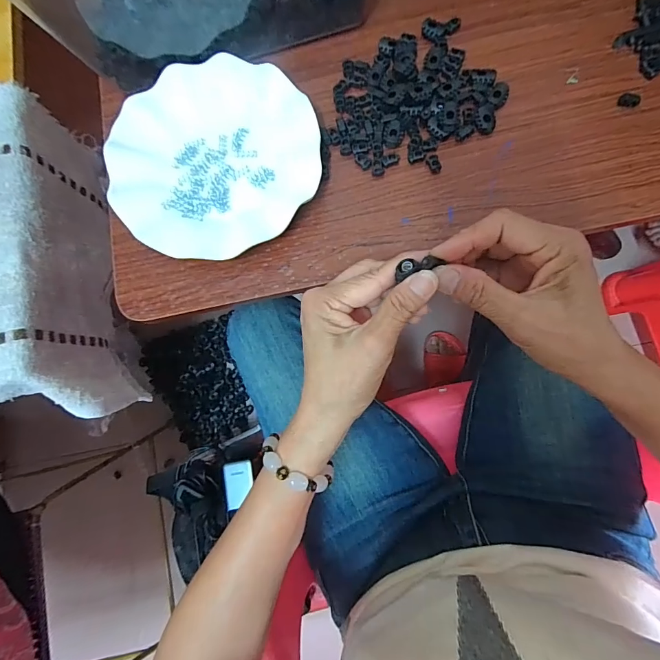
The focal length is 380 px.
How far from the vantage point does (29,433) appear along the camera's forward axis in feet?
3.09

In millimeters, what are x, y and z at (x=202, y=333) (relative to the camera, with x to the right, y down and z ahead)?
(-272, 7, 839)

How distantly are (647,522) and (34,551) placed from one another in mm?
710

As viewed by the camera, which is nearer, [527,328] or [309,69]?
[527,328]

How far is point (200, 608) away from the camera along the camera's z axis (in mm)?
271

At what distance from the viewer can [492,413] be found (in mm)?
430

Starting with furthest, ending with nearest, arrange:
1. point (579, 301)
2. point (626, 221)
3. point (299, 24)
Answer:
1. point (299, 24)
2. point (626, 221)
3. point (579, 301)

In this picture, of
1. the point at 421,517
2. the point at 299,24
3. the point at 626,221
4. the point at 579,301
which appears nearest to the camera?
the point at 579,301

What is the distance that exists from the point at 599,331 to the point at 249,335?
0.36 meters

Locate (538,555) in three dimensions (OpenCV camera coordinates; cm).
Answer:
(17.4, 18.7, 31.9)

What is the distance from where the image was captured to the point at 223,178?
1.136 feet

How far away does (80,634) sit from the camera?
707 millimetres

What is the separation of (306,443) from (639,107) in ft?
1.27

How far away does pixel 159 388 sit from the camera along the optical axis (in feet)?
2.71

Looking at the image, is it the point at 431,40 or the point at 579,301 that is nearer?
the point at 579,301

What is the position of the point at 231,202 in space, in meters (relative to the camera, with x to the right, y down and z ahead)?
(-0.087, -0.114, 0.344)

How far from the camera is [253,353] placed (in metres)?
0.47

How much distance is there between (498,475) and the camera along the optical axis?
15.92 inches

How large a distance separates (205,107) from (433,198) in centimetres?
22.3

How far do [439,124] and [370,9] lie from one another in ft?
0.47

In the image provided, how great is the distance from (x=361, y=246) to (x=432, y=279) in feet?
0.38

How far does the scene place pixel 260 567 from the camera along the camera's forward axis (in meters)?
0.27

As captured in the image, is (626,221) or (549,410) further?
(549,410)
